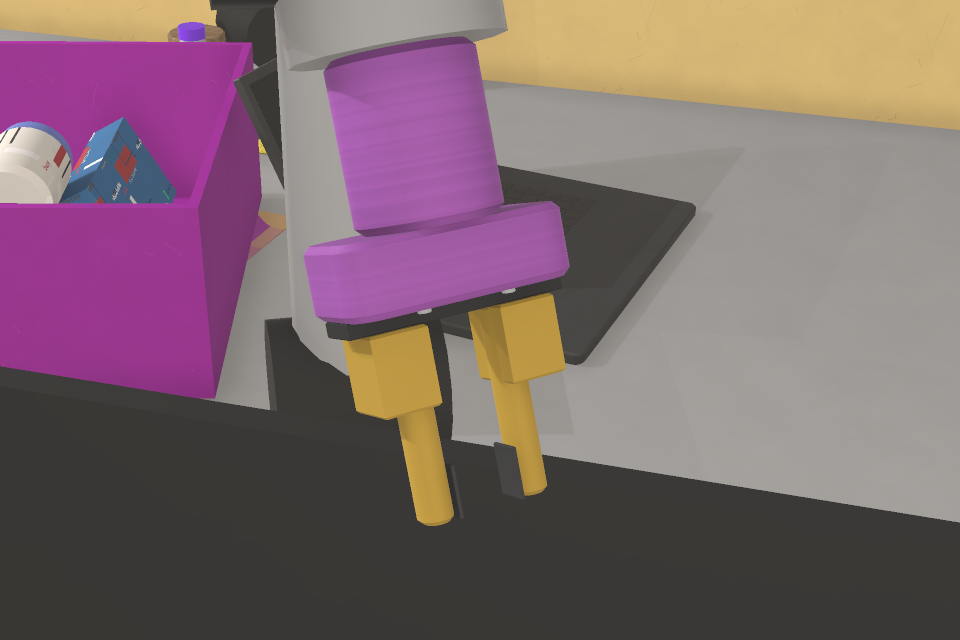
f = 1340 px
How far is the spot at pixel 580,235 from me, looking through this camera (cm)? Format: JSON
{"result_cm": 134}
Q: distance between the jar @ 33,164 and the spot at pixel 604,253 (cm)? Format: JSON
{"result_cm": 54}
At what distance from the camera does the spot at pixel 178,327 appear (cm)? Format: JSON
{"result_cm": 105}
Which object has the greater depth, the jar @ 33,164 or the spot at pixel 162,190? Format: JSON
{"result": "spot at pixel 162,190"}
